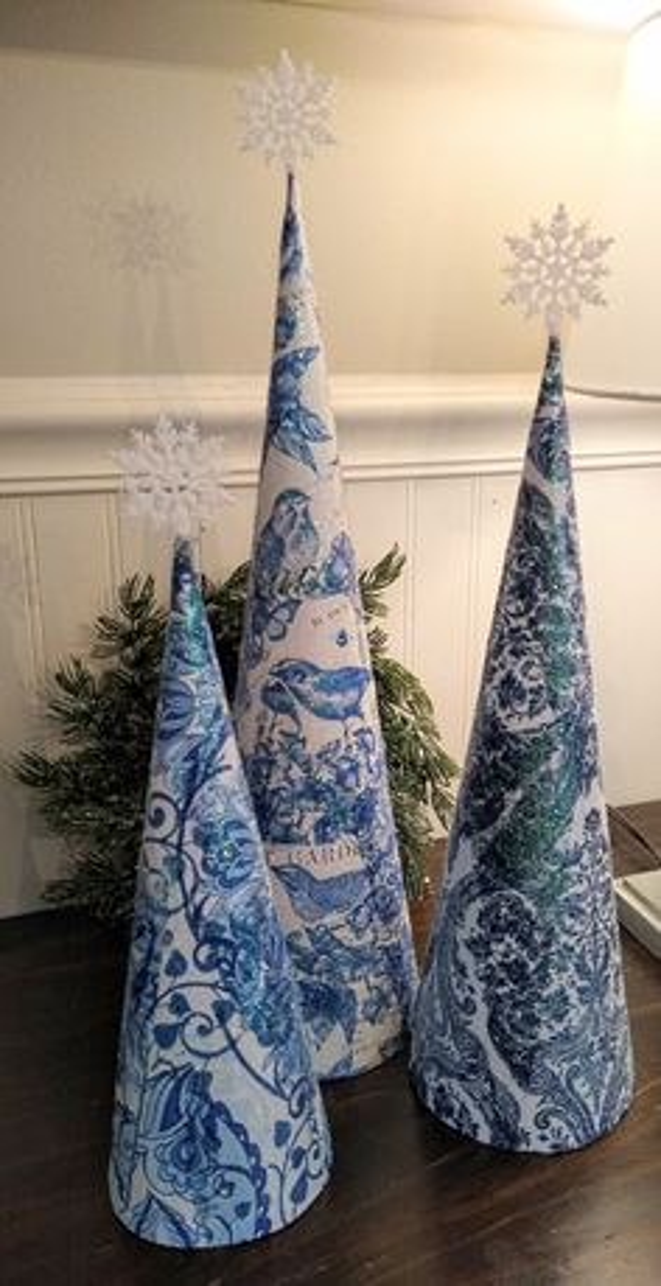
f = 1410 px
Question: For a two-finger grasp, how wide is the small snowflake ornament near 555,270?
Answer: 5.7 centimetres

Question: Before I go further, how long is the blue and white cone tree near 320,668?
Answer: 56.3 centimetres

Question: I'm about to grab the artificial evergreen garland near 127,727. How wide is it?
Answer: 28.2 centimetres

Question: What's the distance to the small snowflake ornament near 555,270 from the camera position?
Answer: 74.5 centimetres

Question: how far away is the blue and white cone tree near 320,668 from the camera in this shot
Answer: 78.2 centimetres

